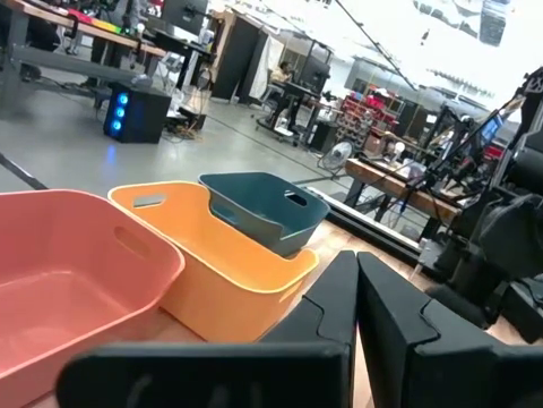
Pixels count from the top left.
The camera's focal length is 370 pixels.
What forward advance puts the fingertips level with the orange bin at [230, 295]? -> About 164 millimetres.
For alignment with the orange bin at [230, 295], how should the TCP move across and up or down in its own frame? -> Left 91 millimetres, then down 116 millimetres.
